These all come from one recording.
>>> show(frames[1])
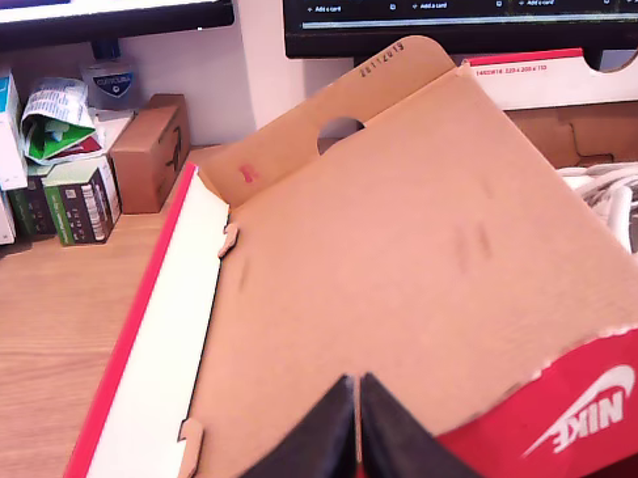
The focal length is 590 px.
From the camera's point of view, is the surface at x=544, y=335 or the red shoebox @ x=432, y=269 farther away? red shoebox @ x=432, y=269
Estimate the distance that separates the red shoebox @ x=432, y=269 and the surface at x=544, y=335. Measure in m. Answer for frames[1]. 0.069
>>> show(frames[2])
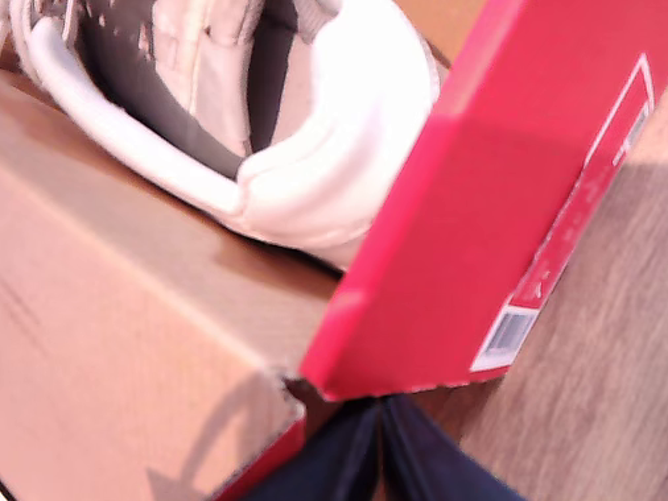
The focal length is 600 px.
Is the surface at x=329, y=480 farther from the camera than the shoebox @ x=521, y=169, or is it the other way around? shoebox @ x=521, y=169
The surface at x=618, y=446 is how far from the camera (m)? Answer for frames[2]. 0.171
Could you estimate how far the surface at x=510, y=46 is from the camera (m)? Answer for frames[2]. 0.091
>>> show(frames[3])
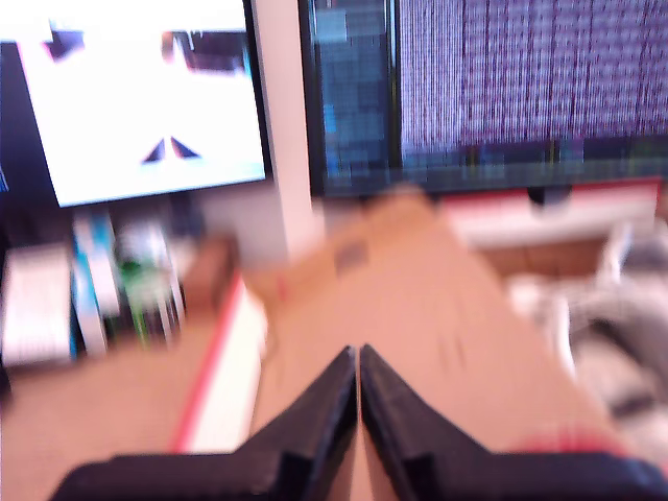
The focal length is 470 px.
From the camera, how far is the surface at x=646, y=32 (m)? 0.453
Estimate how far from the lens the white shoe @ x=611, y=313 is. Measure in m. 0.301
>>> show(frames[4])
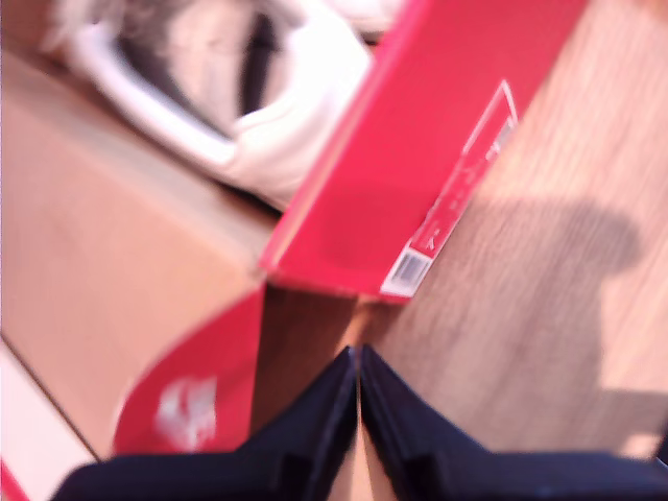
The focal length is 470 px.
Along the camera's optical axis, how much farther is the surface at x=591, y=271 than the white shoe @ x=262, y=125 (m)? 0.032
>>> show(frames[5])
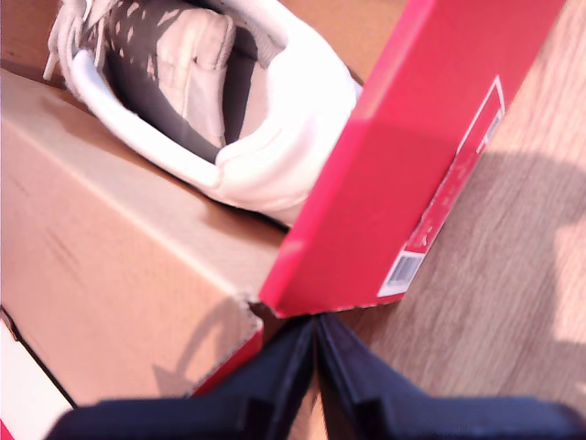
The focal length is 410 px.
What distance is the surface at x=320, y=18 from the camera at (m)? 0.224
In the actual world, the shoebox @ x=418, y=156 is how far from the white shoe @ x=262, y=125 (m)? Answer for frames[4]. 0.053
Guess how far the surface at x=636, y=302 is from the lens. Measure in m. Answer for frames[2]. 0.174
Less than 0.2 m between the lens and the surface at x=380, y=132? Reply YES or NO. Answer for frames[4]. YES
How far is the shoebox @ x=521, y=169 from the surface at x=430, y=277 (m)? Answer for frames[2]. 0.029
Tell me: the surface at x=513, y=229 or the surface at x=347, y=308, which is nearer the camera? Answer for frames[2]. surface at x=347, y=308
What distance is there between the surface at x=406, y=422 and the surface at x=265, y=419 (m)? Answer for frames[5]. 0.024
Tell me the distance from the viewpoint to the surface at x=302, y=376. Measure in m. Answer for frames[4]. 0.239
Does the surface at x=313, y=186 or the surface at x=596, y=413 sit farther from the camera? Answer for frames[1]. surface at x=313, y=186
